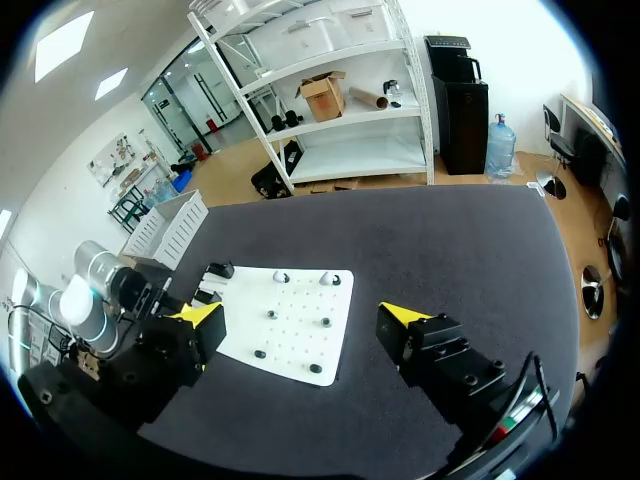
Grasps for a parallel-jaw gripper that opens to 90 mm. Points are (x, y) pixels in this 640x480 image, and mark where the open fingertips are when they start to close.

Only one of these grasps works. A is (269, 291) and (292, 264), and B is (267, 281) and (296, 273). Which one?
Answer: A

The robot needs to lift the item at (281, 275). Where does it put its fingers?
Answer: [[273, 286], [288, 268]]

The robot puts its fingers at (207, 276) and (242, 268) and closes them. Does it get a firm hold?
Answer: Yes

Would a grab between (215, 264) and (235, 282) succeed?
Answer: Yes

